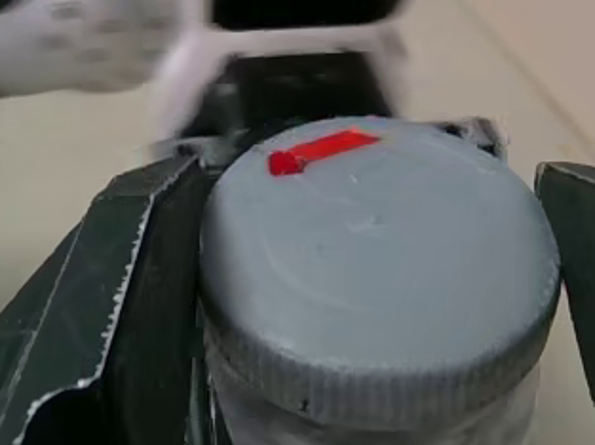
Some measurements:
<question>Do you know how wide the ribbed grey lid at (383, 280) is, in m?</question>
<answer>0.043 m</answer>
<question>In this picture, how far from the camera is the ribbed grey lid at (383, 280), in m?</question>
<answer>0.088 m</answer>
